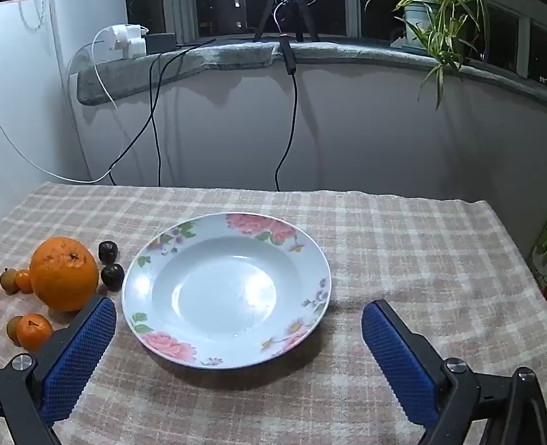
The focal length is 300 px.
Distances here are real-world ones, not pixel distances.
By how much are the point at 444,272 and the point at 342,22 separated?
113.1cm

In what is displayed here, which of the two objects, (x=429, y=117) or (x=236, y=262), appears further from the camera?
(x=429, y=117)

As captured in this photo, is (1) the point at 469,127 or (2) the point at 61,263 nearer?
(2) the point at 61,263

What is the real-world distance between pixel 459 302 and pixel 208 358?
0.794 ft

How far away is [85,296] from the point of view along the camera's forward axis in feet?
0.76

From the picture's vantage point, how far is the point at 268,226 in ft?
1.01

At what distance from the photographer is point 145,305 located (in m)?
0.23

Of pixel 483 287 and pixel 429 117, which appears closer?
pixel 483 287

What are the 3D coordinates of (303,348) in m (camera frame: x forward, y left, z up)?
(0.221, -0.026, -0.099)

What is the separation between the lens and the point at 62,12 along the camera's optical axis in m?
0.40

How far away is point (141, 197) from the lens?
410 millimetres

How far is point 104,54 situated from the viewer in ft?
1.71

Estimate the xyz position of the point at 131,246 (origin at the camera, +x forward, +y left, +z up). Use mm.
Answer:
(323, 167, -29)

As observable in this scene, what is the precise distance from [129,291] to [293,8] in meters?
0.52

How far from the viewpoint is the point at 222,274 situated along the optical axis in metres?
0.28

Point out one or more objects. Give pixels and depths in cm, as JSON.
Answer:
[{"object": "flowered plate", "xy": [157, 249], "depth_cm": 27.7}, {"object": "pink-and-cream checked cloth", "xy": [235, 442], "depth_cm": 15.8}, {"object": "floral plate", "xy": [312, 249], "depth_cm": 27.6}, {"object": "tabletop", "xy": [404, 249], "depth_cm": 31.8}]

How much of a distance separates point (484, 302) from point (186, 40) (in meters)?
1.33

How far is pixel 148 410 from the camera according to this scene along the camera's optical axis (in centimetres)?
17.0
